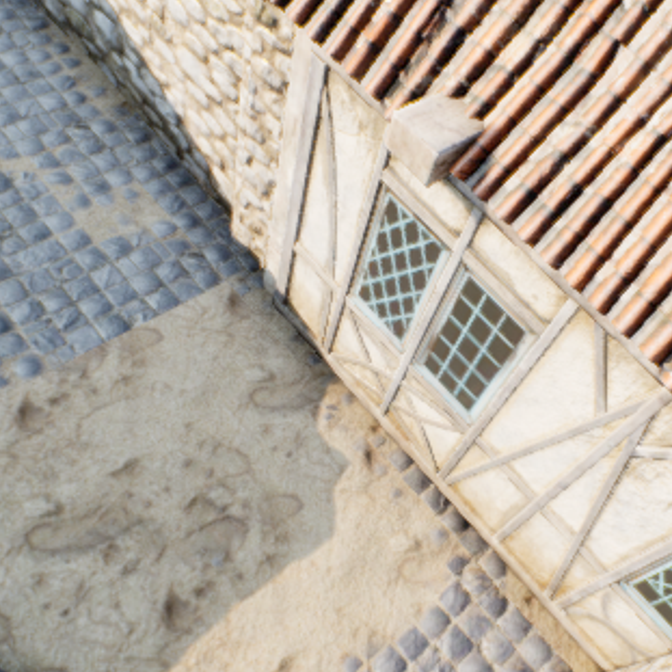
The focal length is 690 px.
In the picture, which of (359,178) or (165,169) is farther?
(165,169)

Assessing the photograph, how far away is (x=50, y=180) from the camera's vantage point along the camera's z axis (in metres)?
7.29

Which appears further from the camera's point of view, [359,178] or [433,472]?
[433,472]

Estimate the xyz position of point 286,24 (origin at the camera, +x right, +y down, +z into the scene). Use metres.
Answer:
(-0.31, -2.15, 4.94)

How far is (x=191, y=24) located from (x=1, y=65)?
298 centimetres

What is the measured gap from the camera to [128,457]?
5865 mm

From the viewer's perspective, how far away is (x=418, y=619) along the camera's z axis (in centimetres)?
546

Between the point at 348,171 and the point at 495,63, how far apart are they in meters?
1.34

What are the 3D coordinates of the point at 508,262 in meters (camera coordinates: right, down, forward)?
(1.06, -0.44, 4.10)

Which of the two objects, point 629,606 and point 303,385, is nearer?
point 629,606

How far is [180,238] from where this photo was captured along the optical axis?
716 cm

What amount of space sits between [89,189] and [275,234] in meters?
2.23

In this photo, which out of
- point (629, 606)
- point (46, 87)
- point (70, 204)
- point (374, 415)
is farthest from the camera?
point (46, 87)

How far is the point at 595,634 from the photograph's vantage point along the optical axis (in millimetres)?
5320

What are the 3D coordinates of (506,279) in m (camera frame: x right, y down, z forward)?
(1.07, -0.34, 4.18)

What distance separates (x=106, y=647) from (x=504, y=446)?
318cm

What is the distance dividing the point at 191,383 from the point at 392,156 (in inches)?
114

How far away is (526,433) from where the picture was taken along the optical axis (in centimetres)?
477

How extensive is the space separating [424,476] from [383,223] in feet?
8.04

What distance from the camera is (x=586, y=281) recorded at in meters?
3.64

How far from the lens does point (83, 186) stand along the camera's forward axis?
288 inches

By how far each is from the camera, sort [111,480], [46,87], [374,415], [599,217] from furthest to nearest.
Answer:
[46,87] > [374,415] > [111,480] > [599,217]

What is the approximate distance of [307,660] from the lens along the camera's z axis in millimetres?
5198
